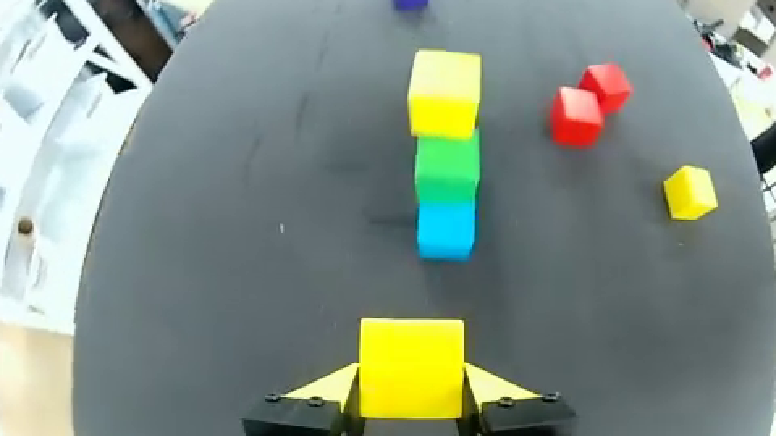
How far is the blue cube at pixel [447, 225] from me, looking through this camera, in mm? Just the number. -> 182
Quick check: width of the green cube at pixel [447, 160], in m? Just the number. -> 0.030
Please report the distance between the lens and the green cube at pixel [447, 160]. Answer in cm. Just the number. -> 16.1
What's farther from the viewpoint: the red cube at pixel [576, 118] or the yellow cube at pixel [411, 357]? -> red cube
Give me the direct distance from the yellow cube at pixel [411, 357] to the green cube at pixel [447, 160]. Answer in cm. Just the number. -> 9.7
